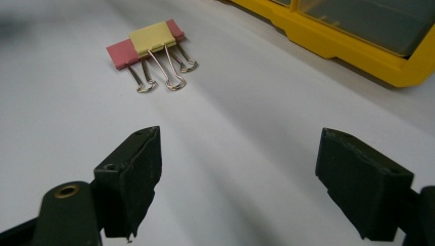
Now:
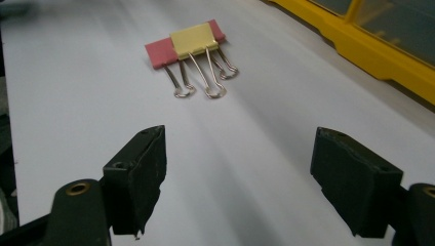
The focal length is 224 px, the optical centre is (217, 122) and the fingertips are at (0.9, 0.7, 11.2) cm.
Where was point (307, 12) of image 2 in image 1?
[258, 6]
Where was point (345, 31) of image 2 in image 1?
[292, 18]
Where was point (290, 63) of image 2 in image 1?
[246, 52]
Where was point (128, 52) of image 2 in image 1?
[91, 56]
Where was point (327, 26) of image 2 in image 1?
[277, 16]
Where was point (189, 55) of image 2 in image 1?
[148, 52]
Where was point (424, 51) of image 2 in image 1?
[359, 29]
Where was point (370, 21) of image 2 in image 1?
[313, 7]
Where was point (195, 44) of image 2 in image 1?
[153, 42]
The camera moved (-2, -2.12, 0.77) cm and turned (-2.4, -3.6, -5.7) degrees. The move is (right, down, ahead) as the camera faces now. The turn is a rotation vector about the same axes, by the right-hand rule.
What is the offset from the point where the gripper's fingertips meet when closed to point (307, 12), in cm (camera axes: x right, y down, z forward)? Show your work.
In image 1: (258, 6)
Lens distortion: small
Without the rotation = (258, 6) rotated by (2.4, 3.6, 5.7) degrees = (286, -2)
Shift in x = 286 - 307 = -21 px
Pixels from centre = 286 - 217 = 69 px
Depth = (focal length · move right - pixels from centre · move ahead) / shift = (224 · (-2) - 69 · 0.77) / (-21) = (-448 - 53.13) / (-21) = -501.13 / (-21) = 23.9 cm
Right of the camera ≈ 9.7 cm
Down from the camera ≈ -11.9 cm
From the fingertips = (right, down, depth) - fingertips = (9.7, -11.9, 23.9) - (0.9, 0.7, 11.2) = (8.8, -12.6, 12.7) cm
Between the fingers? no
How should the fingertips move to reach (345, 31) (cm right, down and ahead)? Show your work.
In image 1: (292, 18)
Lens distortion: small
Without the rotation = (292, 18) rotated by (2.4, 3.6, 5.7) degrees = (321, 13)
Shift in x = 321 - 345 = -24 px
Pixels from centre = 321 - 217 = 104 px
Depth = (focal length · move right - pixels from centre · move ahead) / shift = (224 · (-2) - 104 · 0.77) / (-24) = (-448 - 80.08) / (-24) = -528.08 / (-24) = 22.0 cm
Right of the camera ≈ 12.7 cm
Down from the camera ≈ -9.1 cm
From the fingertips = (right, down, depth) - fingertips = (12.7, -9.1, 22.0) - (0.9, 0.7, 11.2) = (11.8, -9.8, 10.8) cm
Between the fingers? no
